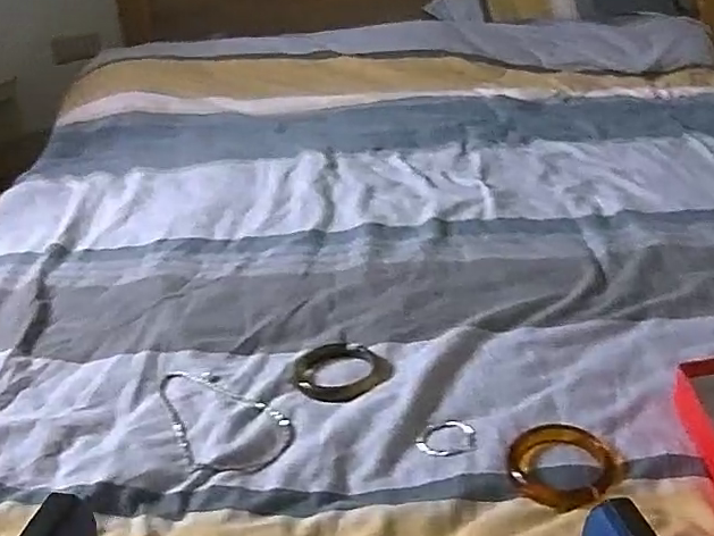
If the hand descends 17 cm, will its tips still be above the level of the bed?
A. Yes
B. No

A

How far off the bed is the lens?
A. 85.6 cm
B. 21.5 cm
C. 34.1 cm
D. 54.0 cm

C

